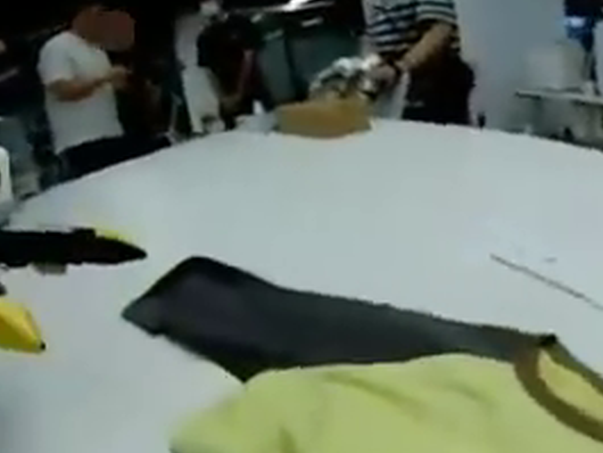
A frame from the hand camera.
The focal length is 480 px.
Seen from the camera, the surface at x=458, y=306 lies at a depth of 39 centimeters.
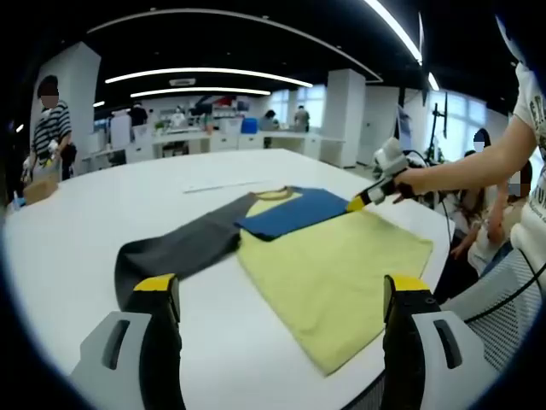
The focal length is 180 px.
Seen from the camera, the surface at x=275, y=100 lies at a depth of 578 centimeters.
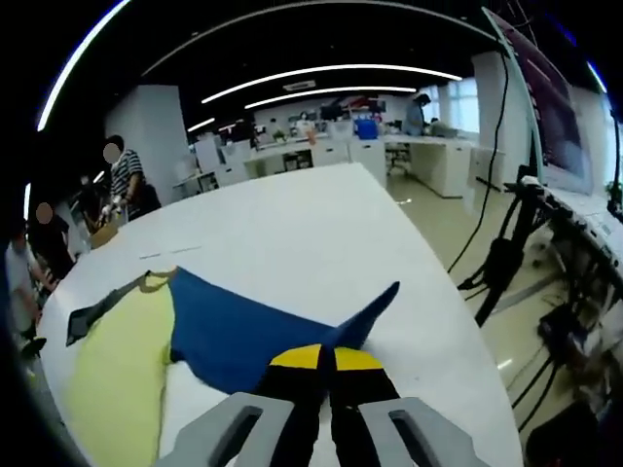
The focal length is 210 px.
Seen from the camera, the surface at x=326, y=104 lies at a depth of 424 centimeters.
